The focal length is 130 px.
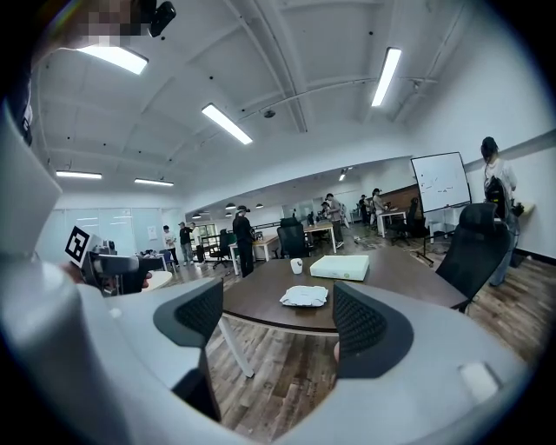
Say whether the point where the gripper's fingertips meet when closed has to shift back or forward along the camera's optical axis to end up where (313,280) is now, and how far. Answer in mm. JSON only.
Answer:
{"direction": "forward", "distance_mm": 647}

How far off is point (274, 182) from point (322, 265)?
3219 millimetres

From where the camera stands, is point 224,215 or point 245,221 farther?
point 224,215

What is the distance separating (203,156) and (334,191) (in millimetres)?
5088

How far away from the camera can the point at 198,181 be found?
4.802 meters

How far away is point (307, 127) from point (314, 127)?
21.6 centimetres

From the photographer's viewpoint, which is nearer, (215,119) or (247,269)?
(215,119)

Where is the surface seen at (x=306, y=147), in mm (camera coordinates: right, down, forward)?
(781, -1983, 3325)

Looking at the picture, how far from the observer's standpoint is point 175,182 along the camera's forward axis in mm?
4896

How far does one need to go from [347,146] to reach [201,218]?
6502 mm

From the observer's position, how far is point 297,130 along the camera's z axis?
3.356m

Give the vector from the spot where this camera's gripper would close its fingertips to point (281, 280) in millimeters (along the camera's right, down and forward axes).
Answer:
(34, 360, 734)

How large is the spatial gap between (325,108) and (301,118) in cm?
64.6

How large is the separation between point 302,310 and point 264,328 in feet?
3.810

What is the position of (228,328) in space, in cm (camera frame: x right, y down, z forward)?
(-30.8, 67.4, 64.7)

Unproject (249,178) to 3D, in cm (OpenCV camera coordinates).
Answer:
(-88.2, -127.4, 397.9)

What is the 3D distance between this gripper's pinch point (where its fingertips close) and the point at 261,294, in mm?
709

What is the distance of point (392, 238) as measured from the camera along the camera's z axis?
3.069 metres

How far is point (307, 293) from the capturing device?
1.865 ft

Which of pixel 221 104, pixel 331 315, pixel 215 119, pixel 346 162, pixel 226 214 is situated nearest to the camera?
pixel 331 315

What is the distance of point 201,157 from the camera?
157.35 inches

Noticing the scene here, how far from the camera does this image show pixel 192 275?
352.8 centimetres

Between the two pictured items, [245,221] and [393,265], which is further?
[245,221]

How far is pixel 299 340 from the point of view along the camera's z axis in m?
1.004

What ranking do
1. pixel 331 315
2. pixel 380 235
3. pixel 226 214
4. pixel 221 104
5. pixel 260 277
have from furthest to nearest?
1. pixel 226 214
2. pixel 380 235
3. pixel 221 104
4. pixel 260 277
5. pixel 331 315

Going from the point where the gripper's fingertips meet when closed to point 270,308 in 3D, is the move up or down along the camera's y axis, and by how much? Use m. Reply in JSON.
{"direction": "down", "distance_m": 0.369}

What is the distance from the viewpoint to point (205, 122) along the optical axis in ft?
8.273
